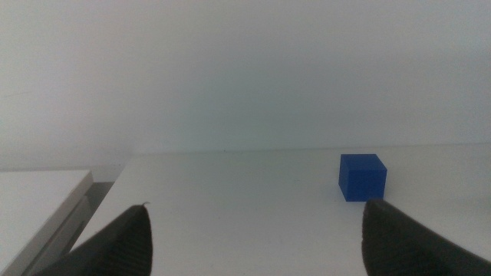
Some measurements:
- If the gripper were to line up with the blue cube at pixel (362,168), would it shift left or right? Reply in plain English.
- With respect to the fingers, the blue cube at pixel (362,168) is located on the right.
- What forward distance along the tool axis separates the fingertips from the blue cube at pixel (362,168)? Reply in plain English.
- Along where the gripper points, the separation between its tips and the blue cube at pixel (362,168) is 12.5 inches.
